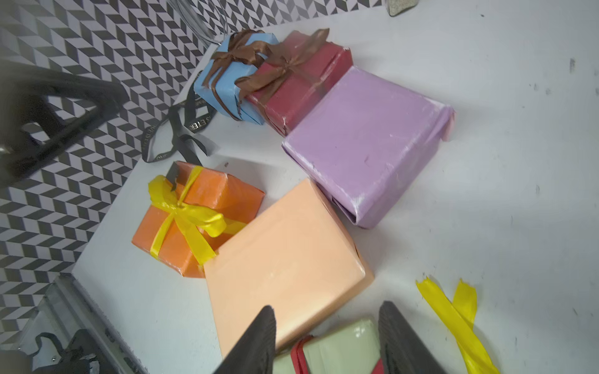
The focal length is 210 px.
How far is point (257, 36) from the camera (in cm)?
37.4
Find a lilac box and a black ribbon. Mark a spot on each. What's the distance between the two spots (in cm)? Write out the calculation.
Lilac box: pixel (365, 142), depth ≈ 21.6 cm
Black ribbon: pixel (194, 123), depth ≈ 47.8 cm
Gap in the image plane ≈ 33.6 cm
Depth gap = 47.8 − 21.6 = 26.2 cm
Straight-line distance = √(gap in the image plane² + depth gap²) = √(33.6² + 26.2²) = 42.6 cm
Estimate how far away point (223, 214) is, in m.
0.28
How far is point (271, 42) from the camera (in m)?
0.36
